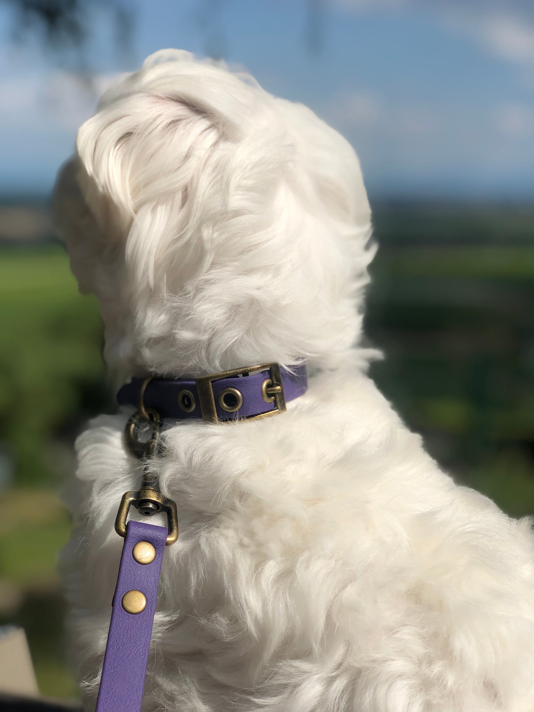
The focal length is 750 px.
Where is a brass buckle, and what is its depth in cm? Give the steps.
Position in the image: (237, 371)
Edges: (199, 397), (283, 386)
Span in the image = √((283 - 199)² + (397 - 386)²) = 85 px
Real span ≈ 4.1 cm
Depth = focal length × real span / span in the image = 750 × 4.1 / 85 = 36.2 cm
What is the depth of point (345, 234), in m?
0.41
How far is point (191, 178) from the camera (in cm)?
36.3
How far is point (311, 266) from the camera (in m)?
0.38
